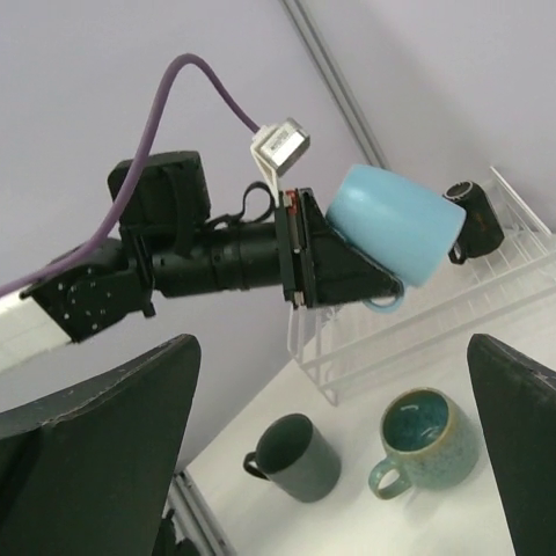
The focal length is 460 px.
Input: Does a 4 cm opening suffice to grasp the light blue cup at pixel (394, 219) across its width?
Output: Nope.
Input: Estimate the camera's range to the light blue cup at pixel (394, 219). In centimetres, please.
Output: 38.2 cm from the camera.
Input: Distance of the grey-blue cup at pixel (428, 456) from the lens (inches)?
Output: The depth is 19.4 in.
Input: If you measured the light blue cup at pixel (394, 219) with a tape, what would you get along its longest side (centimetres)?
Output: It measures roughly 10.8 cm.
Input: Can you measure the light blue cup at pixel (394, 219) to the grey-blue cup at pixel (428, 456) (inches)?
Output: Approximately 10.7 in.
